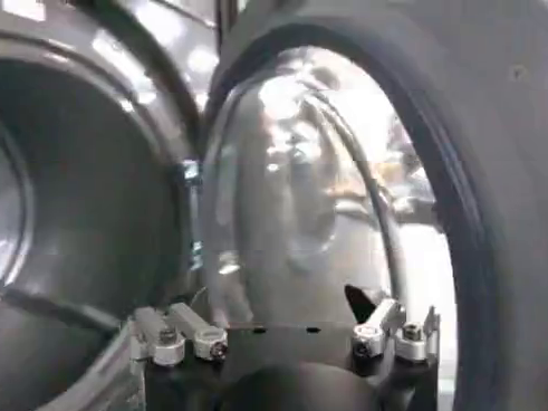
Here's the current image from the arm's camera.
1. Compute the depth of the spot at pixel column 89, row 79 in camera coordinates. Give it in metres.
0.367 m.
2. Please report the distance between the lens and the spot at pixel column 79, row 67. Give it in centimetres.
35.5 cm.
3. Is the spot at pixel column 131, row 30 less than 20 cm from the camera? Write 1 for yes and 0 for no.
0
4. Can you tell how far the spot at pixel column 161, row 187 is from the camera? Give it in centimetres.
50.4 cm.
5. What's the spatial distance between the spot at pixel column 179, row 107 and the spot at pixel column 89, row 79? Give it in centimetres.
13.0 cm.
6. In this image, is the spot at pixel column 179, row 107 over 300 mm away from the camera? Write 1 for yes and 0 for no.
1
